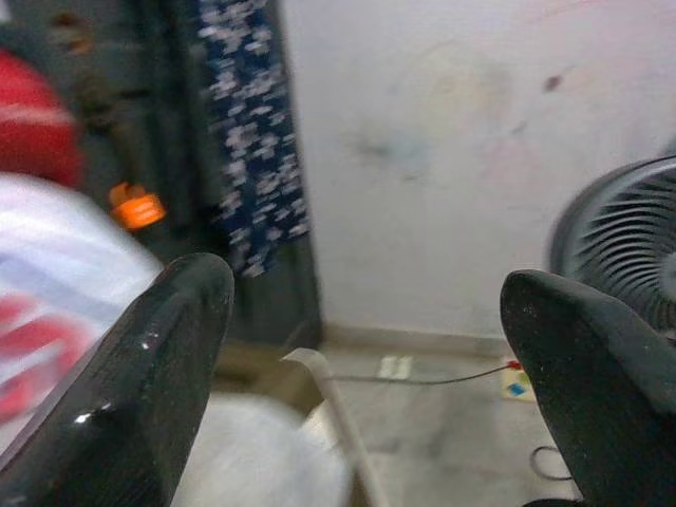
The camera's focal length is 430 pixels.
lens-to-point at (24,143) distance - 369 millimetres
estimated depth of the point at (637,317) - 73 millimetres
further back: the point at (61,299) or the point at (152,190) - The point at (152,190)
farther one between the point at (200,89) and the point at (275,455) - The point at (200,89)
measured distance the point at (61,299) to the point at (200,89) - 643 millimetres
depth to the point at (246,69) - 1013 millimetres
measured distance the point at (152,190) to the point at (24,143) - 463 millimetres
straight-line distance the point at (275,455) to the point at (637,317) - 242 millimetres
